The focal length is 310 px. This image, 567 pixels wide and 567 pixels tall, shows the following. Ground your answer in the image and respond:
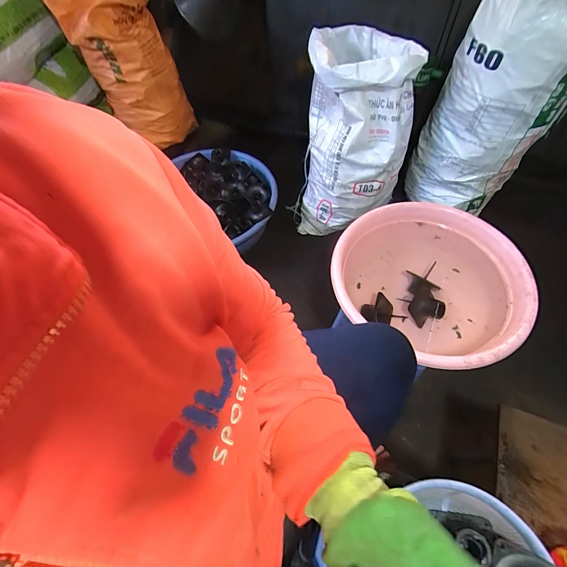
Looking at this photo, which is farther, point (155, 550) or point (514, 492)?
point (514, 492)

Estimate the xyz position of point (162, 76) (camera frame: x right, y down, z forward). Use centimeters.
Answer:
(-56.8, -96.9, 147.6)

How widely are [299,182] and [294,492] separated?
1.43m

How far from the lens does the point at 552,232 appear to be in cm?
158.8

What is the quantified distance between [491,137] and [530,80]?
0.646 ft

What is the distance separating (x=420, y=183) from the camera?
4.588ft

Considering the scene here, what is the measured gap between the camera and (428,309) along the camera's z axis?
74.8 centimetres

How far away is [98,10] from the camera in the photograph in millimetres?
1177

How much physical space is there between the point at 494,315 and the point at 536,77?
802 mm

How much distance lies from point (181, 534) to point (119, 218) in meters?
0.17

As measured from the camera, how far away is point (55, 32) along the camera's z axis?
1447mm

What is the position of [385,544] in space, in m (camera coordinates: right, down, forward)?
(0.062, 0.157, 0.189)

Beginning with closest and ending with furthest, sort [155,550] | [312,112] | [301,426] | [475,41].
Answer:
[155,550]
[301,426]
[475,41]
[312,112]

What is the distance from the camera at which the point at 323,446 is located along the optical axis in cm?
24.5

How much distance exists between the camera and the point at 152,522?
164 mm

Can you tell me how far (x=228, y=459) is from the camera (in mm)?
201

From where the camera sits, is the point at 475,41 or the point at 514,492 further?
the point at 475,41

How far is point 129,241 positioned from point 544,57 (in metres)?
1.31

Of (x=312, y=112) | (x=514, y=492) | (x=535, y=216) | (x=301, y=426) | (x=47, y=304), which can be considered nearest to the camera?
(x=47, y=304)

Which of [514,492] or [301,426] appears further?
[514,492]

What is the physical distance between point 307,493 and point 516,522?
1.428 feet

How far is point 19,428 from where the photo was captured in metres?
0.12

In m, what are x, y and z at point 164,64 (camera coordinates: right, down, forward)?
(-0.552, -1.014, 1.457)
